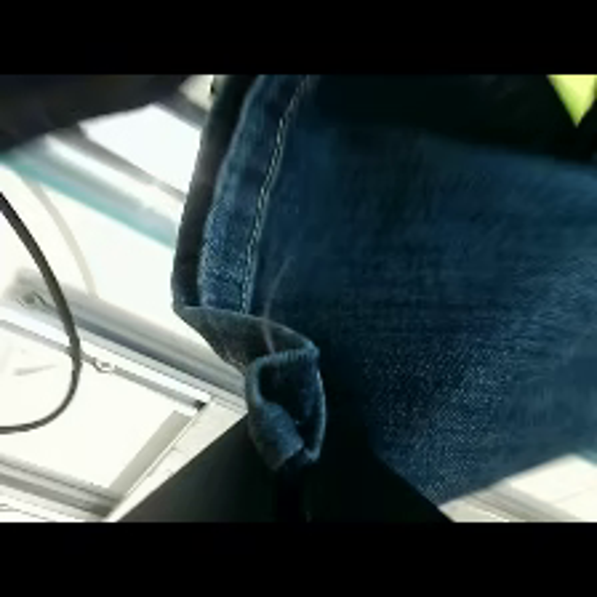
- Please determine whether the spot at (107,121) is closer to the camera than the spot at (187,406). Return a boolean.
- True
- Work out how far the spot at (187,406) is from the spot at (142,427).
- 38 millimetres.
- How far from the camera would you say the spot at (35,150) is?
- 281 millimetres.
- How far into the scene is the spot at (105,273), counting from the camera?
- 321 millimetres.
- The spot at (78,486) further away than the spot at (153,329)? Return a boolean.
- True
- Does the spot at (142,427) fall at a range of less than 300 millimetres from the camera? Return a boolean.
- False
